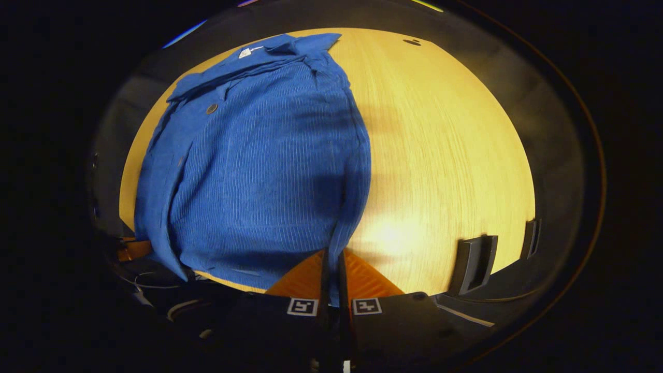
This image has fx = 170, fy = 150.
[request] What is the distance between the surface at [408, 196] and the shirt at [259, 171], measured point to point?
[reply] around 13.8 cm
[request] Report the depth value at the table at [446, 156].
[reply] around 14.4 cm
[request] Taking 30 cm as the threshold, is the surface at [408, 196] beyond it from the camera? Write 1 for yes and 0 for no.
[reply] 0
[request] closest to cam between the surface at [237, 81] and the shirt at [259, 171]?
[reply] the shirt at [259, 171]
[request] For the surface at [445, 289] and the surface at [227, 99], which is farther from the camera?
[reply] the surface at [227, 99]
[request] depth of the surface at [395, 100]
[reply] around 16.4 cm
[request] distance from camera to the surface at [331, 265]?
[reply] around 12.0 cm
